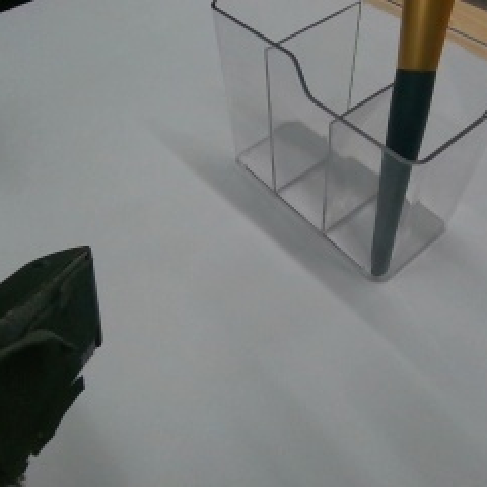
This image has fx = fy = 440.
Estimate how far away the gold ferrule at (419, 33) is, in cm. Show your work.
Real size ≈ 1.6 cm
Endpoints: (400, 32), (442, 36)
Size in the image = √((442 − 400)² + (36 − 32)²) = 42 px
Distance = focal length × real size ÷ size in the image = 440 × 1.6 ÷ 42 = 16.8 cm
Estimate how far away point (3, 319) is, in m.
0.063
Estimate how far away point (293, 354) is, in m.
0.211
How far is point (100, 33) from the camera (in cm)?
38.9
